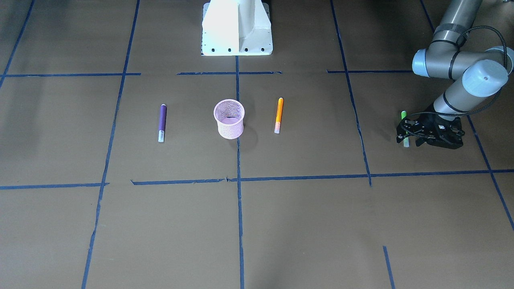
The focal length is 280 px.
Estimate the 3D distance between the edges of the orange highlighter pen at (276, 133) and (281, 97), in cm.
13.1
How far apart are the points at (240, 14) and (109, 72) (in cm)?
50.0
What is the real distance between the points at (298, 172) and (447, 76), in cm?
48.5
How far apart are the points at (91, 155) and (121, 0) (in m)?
0.678
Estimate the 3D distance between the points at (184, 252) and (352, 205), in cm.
49.8
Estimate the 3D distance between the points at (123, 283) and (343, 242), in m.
0.592
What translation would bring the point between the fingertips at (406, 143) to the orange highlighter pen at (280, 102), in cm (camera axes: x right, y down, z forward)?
-40.3, -13.8, 5.0
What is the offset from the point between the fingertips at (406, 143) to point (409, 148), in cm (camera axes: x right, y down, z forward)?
1.5, 1.8, 0.8
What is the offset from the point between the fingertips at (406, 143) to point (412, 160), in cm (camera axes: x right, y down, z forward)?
1.5, 5.7, -0.8
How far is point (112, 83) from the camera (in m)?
0.959
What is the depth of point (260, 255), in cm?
75.3
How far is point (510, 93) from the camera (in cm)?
101.6
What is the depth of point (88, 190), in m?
0.805
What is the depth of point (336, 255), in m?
0.758
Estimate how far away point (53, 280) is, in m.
0.705
